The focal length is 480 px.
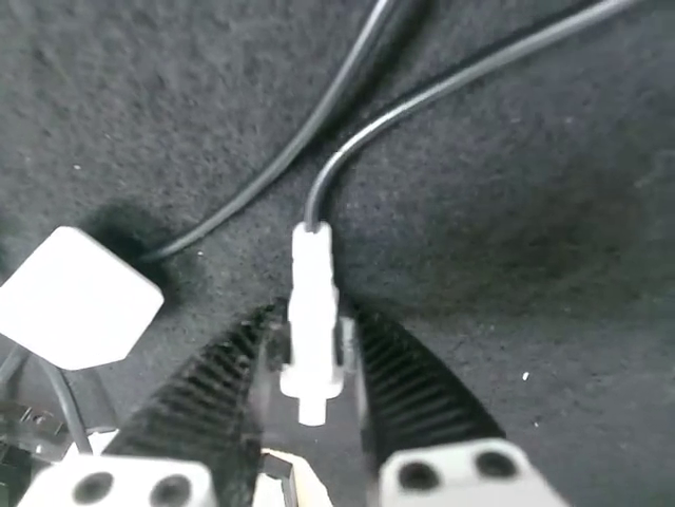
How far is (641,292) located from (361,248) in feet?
0.211

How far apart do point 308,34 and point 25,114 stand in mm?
67

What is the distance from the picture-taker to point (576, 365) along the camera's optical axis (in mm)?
130

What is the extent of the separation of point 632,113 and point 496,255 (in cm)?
3.9

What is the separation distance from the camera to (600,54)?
0.256 ft

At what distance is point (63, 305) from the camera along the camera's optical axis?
0.118 meters

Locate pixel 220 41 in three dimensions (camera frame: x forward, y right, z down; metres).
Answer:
(0.088, -0.020, -0.037)

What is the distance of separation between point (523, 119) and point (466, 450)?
58mm

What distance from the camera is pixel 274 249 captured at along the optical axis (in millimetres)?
120

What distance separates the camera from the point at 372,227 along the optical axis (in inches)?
4.31

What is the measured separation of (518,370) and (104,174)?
0.119 metres

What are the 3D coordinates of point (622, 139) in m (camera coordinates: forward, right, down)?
(0.087, 0.052, -0.019)

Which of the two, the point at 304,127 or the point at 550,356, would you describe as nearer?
the point at 304,127

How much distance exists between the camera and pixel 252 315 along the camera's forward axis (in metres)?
0.122

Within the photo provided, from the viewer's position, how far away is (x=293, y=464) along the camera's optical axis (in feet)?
0.629

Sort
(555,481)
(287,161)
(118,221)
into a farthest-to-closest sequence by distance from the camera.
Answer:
(555,481) → (118,221) → (287,161)

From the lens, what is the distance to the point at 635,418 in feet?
0.459

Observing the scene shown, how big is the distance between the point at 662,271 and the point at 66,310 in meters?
0.138

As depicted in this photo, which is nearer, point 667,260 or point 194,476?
point 194,476

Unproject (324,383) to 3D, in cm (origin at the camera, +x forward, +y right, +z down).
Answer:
(12.7, -0.2, 3.6)

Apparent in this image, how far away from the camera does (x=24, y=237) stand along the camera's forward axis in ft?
0.427

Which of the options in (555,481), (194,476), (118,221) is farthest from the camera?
(555,481)

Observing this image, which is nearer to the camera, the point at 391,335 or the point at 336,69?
the point at 336,69
